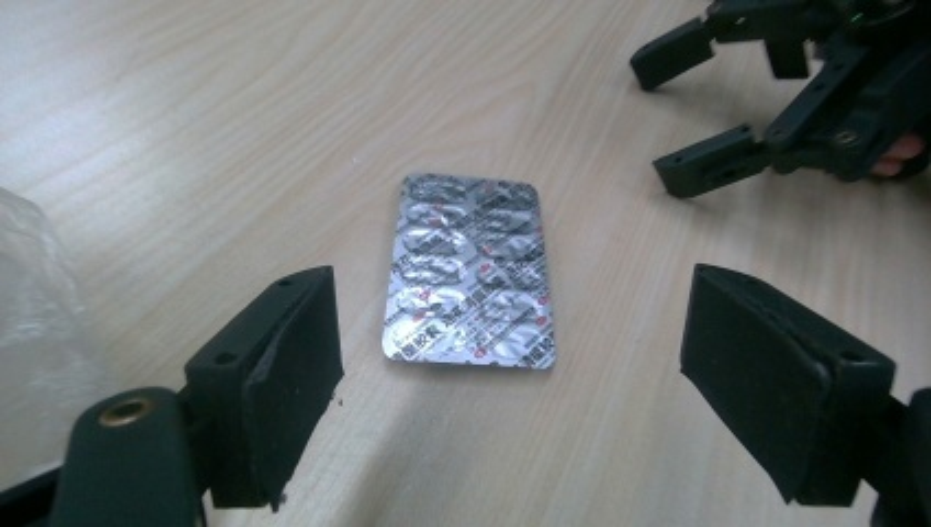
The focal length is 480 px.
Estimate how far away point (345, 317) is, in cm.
16.7
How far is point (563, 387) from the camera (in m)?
0.161
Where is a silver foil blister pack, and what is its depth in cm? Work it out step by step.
Pixel: (466, 312)
Edge pixels: (391, 266), (544, 274)
Apparent span = sqrt((544 - 391)**2 + (274 - 266)**2) = 153 px
Physical span ~ 5.7 cm
Distance from the camera = focal length * physical span / apparent span = 480 * 5.7 / 153 = 17.9 cm
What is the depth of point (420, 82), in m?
0.251
